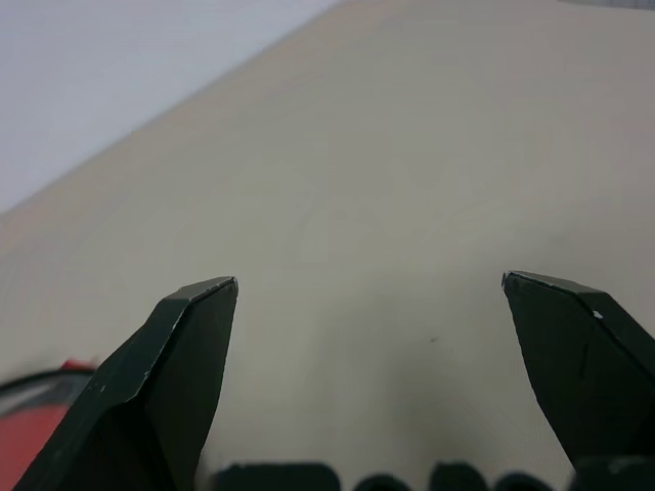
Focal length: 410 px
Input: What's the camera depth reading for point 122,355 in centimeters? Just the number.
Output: 6.4
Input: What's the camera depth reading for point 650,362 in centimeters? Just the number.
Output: 6.2
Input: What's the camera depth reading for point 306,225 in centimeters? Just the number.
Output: 23.2
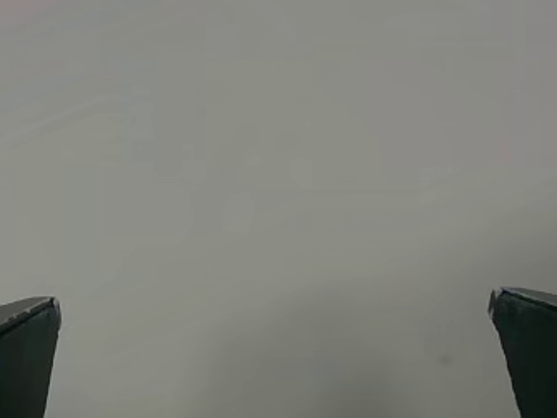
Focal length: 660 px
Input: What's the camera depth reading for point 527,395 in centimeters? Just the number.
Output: 9.4
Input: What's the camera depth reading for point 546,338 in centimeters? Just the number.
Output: 9.1
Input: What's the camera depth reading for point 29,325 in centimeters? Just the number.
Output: 8.3
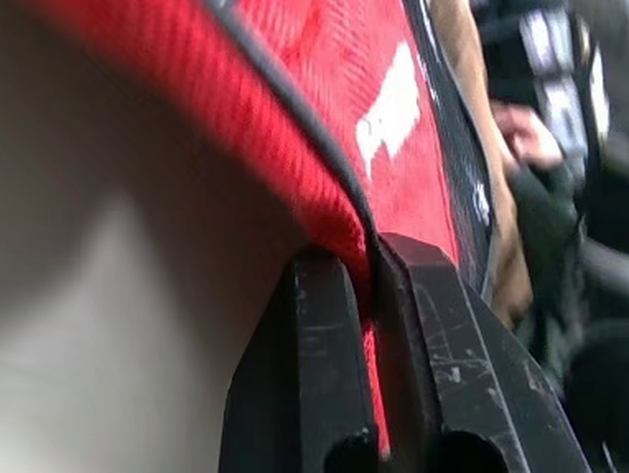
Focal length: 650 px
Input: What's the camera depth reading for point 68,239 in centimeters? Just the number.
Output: 10.9
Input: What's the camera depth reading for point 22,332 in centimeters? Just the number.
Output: 10.4
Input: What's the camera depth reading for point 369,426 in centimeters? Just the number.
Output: 6.2
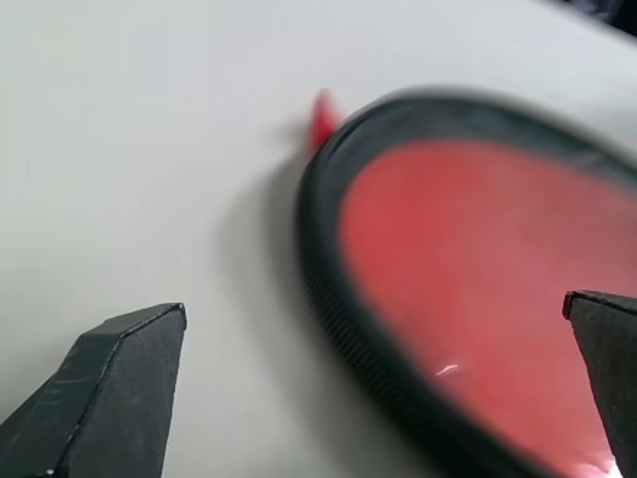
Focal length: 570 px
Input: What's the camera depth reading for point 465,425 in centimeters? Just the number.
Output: 12.0
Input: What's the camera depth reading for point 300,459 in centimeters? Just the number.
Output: 12.1
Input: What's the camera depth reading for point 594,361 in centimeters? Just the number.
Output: 9.6
